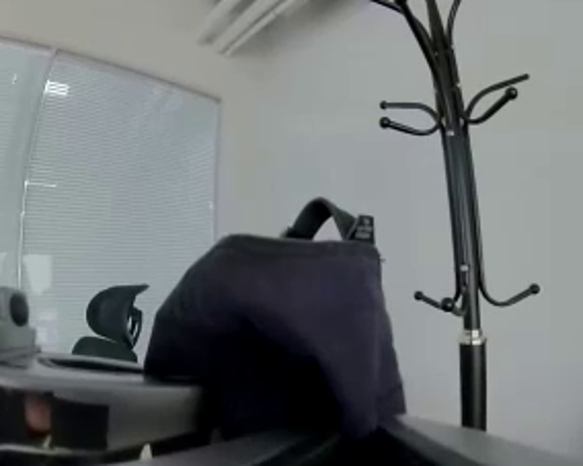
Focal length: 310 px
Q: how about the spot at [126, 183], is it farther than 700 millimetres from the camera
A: Yes.
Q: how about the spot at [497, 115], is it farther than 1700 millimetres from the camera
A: No.
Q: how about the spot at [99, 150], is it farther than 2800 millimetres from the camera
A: No.
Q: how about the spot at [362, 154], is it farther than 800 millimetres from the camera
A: Yes.
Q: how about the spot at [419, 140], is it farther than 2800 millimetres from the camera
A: No.
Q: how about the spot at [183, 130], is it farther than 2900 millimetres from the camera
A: No.
